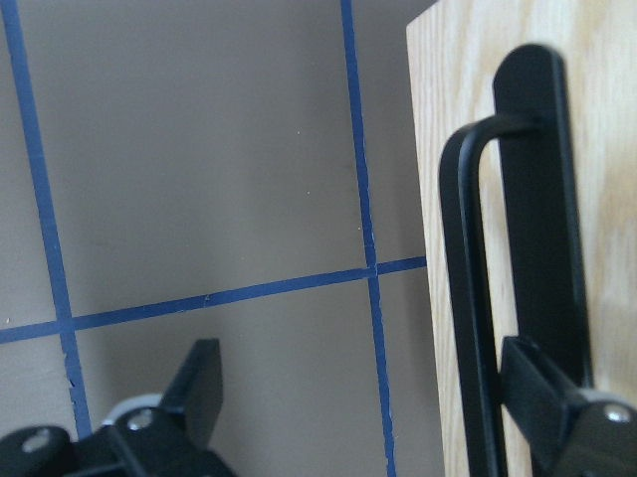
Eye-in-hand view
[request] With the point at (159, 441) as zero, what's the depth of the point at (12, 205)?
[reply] Roughly 22.9 centimeters
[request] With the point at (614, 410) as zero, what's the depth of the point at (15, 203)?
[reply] Roughly 22.3 centimeters
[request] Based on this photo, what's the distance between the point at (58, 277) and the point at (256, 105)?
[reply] Roughly 19.3 centimeters
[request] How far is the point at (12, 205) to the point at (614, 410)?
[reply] Roughly 36.1 centimeters
